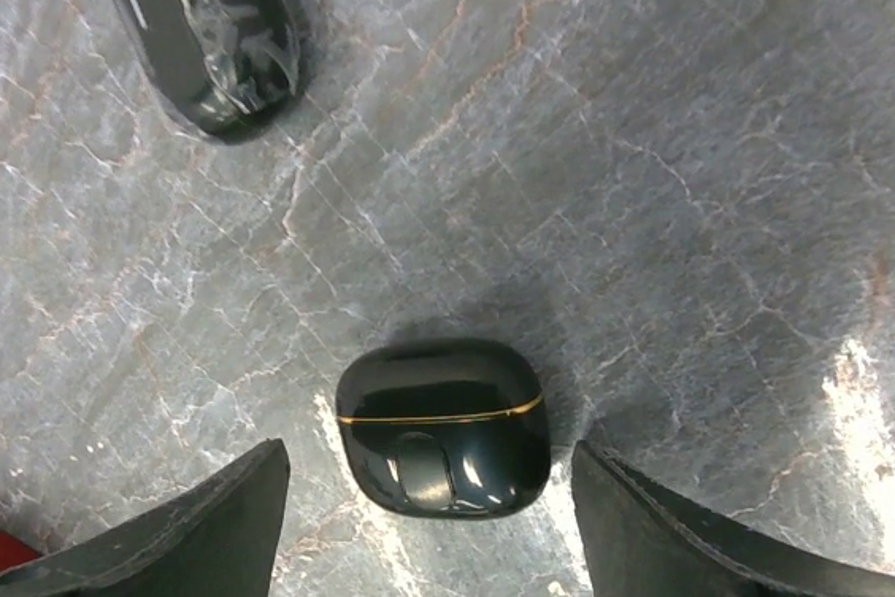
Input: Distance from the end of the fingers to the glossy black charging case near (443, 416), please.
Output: Around 1.5 centimeters to the glossy black charging case near (443, 416).
